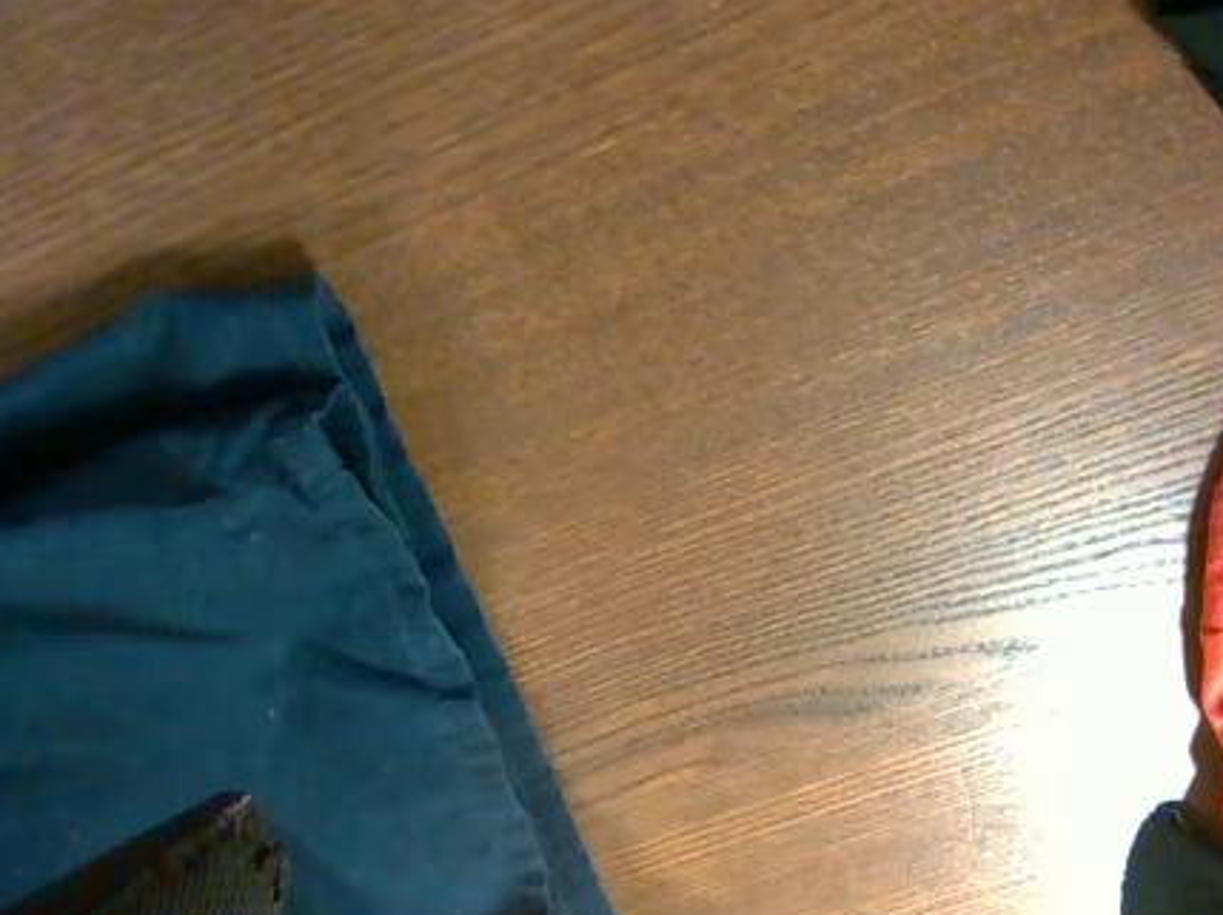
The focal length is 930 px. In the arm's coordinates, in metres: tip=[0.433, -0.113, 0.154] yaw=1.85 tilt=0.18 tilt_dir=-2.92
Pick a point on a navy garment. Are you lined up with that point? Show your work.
Navy garment: at (141, 619)
Where the gripper would land: (695, 488)
Offset right in the picture ≈ -0.156 m
Offset up in the picture ≈ -0.039 m
Picture right, in the arm's axes = (cos(yaw), sin(yaw)) = (cos(1.85), sin(1.85)) = (-0.276, 0.961)
Picture up, in the arm's axes = (-sin(yaw), cos(yaw)) = (-0.961, -0.276)
Move = offset right * picture right + offset up * picture up = -0.156 * (-0.276, 0.961) + (-0.039) * (-0.961, -0.276) = (0.081, -0.139) m
Target = tip + move = (0.433, -0.113) + (0.081, -0.139) = (0.514, -0.252) m
Length of the move = sqrt(0.081^2 + (-0.139)^2) = 0.161 m
Lined up (within 0.02 m)? 0.161 >= 0.02, so no
